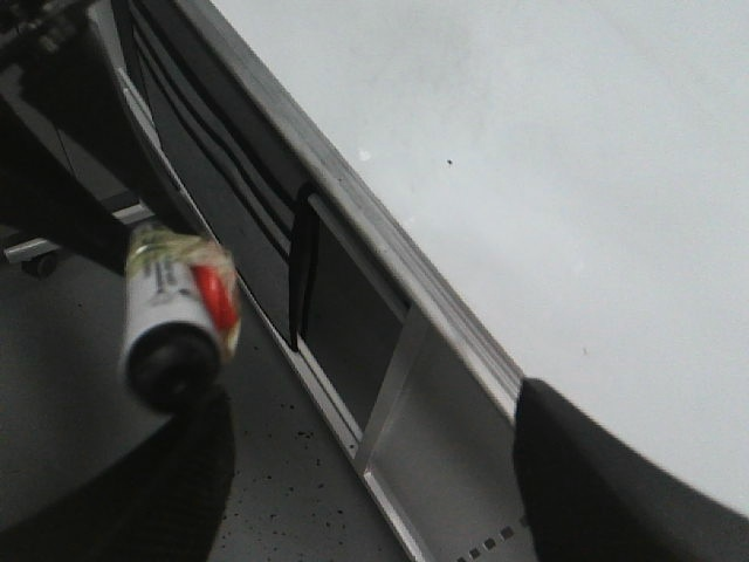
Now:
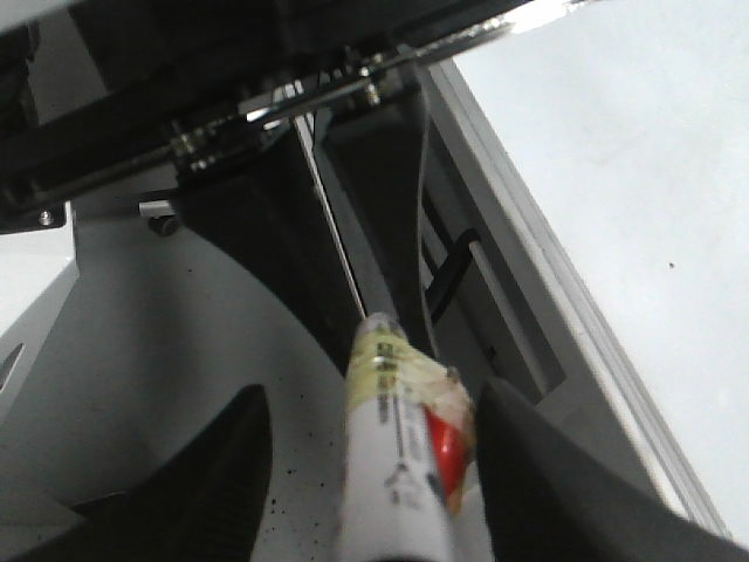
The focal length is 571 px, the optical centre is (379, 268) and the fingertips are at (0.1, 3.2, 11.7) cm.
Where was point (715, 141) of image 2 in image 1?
[463, 32]
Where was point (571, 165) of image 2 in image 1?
[348, 90]
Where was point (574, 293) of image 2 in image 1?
[373, 213]
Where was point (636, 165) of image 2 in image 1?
[402, 74]
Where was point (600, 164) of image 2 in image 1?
[372, 82]
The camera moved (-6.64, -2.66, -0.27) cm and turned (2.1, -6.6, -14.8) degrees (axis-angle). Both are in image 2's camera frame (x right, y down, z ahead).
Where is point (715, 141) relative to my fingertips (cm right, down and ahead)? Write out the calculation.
Same point in image 1: (463, 32)
Lens distortion: small
With the camera's turn undone = (463, 32) rotated by (-2.1, 6.6, 14.8) degrees = (586, 87)
Disparity in x = 586 − 715 = -129 px
Pixels from centre = 586 − 379 = 207 px
Depth = (focal length × move right − pixels from centre × move ahead) / disparity = (571 × (-6.64) − 207 × (-0.27)) / (-129) = (-3791.44 − (-55.89)) / (-129) = -3735.55 / (-129) = 29.0 cm
Right of the camera ≈ 16.9 cm
Down from the camera ≈ -6.4 cm
Offset = (right, down, depth) − fingertips = (16.9, -6.4, 29.0) − (0.1, 3.2, 11.7) = (16.8, -9.6, 17.3) cm
Between the fingers? no
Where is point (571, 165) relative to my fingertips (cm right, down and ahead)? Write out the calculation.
Same point in image 1: (348, 90)
Lens distortion: small
With the camera's turn undone = (348, 90) rotated by (-2.1, 6.6, 14.8) degrees = (457, 118)
Disparity in x = 457 − 571 = -114 px
Pixels from centre = 457 − 379 = 78 px
Depth = (focal length × move right − pixels from centre × move ahead) / disparity = (571 × (-6.64) − 78 × (-0.27)) / (-114) = (-3791.44 − (-21.06)) / (-114) = -3770.38 / (-114) = 33.1 cm
Right of the camera = (x − centre x) × depth / focal length = (571 − 379) × 33.1 / 571 = 11.1 cm
Down from the camera = (y − centre y) × depth / focal length = (165 − 268) × 33.1 / 571 = -6.0 cm
Offset = (right, down, depth) − fingertips = (11.1, -6.0, 33.1) − (0.1, 3.2, 11.7) = (11.0, -9.2, 21.4) cm
Between the fingers? no
